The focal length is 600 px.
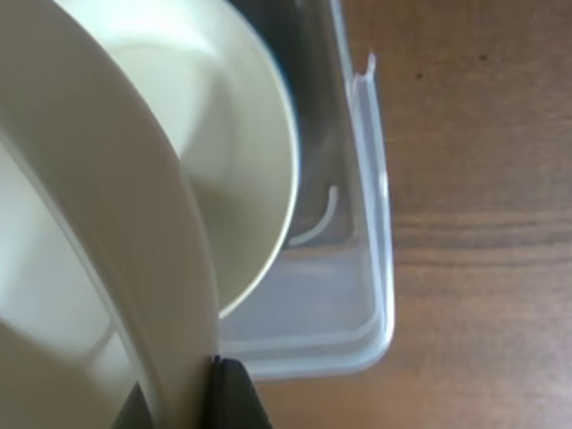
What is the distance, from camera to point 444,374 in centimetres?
34.1

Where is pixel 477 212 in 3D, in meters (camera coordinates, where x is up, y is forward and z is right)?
(0.002, 0.314, 0.091)

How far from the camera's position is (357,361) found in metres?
0.237

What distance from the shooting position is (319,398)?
13.99 inches

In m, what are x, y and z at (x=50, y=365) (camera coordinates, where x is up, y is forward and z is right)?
(-0.038, 0.142, -0.058)

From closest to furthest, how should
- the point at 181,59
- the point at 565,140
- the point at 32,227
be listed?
the point at 32,227 < the point at 181,59 < the point at 565,140

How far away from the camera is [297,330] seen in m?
0.344

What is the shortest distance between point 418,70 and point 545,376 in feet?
0.551

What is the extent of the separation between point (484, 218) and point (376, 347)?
11.2cm

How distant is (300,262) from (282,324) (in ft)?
0.128

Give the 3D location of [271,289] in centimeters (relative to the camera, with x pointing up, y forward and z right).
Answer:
(-4.1, 33.9, -0.9)

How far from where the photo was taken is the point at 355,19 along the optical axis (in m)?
0.293

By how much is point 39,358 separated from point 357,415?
24.7 centimetres

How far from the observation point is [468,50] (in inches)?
11.49

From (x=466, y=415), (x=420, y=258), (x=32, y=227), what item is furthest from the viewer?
(x=466, y=415)

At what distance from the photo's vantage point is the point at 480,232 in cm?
31.7

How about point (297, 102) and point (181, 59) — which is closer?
point (181, 59)

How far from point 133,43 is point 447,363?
0.761 ft

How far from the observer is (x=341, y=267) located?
33.0 cm

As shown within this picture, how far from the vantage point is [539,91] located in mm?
294

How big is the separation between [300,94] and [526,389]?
190 mm

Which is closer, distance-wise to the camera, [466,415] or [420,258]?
[420,258]

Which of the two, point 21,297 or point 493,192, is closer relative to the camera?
point 21,297
